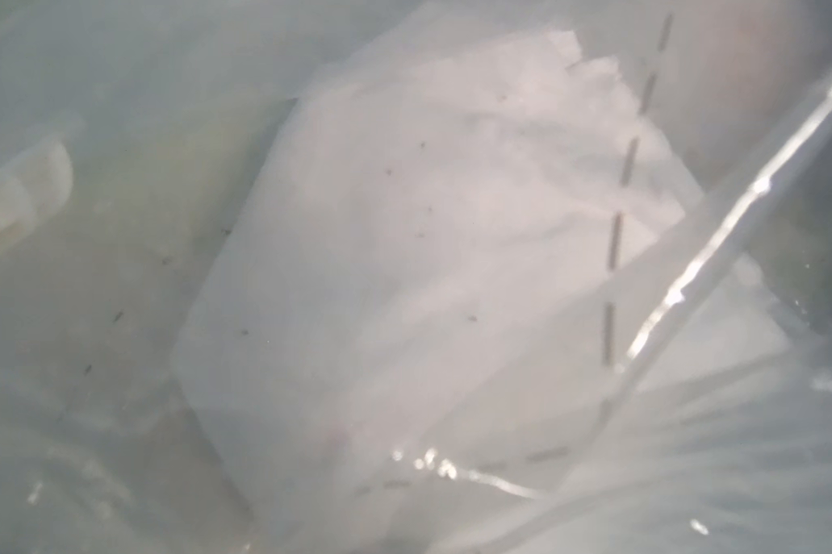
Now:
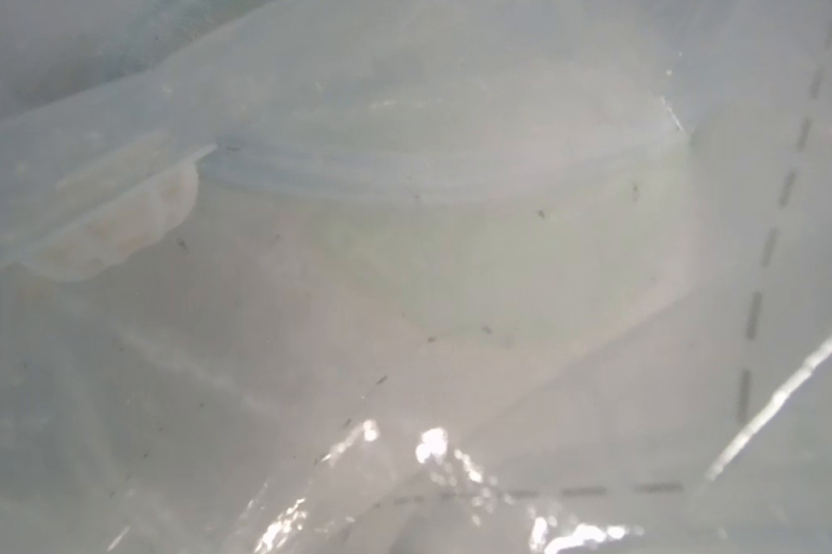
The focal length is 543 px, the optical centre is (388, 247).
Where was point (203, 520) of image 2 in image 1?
out of view
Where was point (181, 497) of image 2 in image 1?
out of view
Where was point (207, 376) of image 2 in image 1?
out of view
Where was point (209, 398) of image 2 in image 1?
out of view
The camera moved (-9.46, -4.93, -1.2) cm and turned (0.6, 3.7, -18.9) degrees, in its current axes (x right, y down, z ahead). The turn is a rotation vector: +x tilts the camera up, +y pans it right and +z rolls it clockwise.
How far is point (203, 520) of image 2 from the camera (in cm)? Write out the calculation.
In image 1: out of view, so can't triangulate
Depth by eye ≈ 15.8 cm
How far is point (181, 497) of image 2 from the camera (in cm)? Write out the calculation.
In image 1: out of view, so can't triangulate
Depth by eye ≈ 15.7 cm
